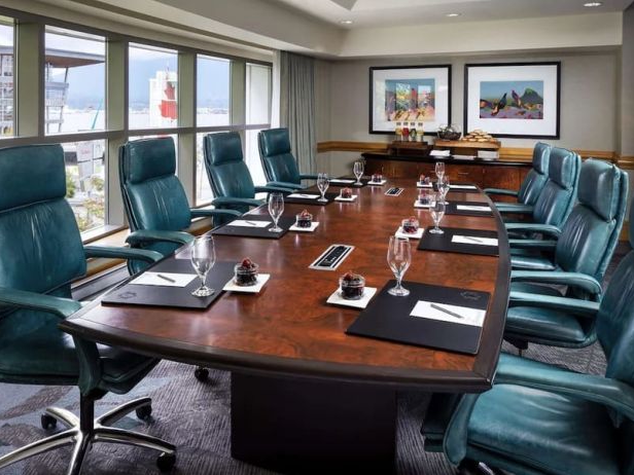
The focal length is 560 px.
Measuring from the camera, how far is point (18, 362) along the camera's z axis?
1639 mm

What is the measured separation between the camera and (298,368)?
108 cm

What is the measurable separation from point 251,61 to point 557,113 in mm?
3091

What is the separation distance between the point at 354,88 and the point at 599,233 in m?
4.76

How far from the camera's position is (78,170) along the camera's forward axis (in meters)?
3.73

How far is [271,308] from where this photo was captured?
1.40m

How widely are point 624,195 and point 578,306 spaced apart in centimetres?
58

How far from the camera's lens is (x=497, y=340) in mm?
1196

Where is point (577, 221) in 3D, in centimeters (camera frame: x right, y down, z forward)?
(108, -7, 230)

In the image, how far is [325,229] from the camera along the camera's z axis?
239cm

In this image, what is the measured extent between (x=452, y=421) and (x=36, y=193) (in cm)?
156

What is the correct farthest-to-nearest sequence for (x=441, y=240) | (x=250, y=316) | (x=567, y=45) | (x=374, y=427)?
(x=567, y=45)
(x=441, y=240)
(x=374, y=427)
(x=250, y=316)

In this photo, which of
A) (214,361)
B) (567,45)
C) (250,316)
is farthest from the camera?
(567,45)

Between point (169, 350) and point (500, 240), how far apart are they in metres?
1.46

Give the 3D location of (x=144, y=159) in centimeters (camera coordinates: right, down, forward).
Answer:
(-83, -37, 271)

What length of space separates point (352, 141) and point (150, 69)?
2.80m

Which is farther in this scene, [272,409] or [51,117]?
[51,117]

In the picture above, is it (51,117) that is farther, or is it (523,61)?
(523,61)

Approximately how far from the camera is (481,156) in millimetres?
5542

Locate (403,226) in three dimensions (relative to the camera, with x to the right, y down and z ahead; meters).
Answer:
(0.36, -0.04, 2.30)

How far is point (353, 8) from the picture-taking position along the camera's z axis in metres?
4.79

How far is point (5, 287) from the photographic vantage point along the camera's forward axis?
1.71 meters

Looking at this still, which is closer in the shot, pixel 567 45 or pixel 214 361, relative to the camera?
pixel 214 361
